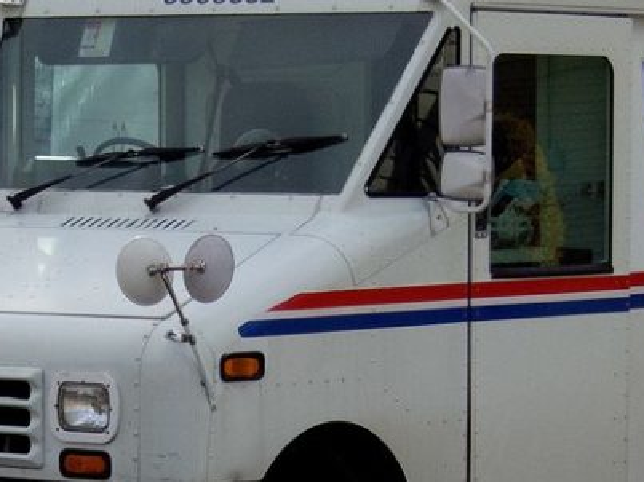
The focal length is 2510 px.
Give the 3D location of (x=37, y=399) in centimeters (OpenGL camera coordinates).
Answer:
(-92, -51, -805)

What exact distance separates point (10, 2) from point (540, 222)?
2.20 m

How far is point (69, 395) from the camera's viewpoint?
801cm

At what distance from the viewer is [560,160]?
9552mm

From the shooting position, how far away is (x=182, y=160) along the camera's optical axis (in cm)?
909

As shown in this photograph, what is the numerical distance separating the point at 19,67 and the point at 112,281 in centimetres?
153

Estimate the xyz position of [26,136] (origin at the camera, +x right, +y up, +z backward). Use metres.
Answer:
(-1.12, 0.40, -9.44)

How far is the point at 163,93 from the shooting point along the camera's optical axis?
918 centimetres

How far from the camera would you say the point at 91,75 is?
30.7 feet

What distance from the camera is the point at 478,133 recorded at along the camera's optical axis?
8.51 m

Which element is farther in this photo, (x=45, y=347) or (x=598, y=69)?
(x=598, y=69)

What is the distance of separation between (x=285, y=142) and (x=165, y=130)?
1.68 feet

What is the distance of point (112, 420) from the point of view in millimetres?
7950

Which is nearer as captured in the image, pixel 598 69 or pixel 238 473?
pixel 238 473

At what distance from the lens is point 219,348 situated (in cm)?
801

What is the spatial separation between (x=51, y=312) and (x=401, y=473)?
1390 mm

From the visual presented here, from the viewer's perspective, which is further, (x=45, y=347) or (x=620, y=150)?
(x=620, y=150)

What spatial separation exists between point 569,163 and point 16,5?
220 centimetres

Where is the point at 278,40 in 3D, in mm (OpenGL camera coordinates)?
(-156, 728, -9100)

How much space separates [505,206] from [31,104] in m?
1.83

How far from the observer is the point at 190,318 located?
8016mm
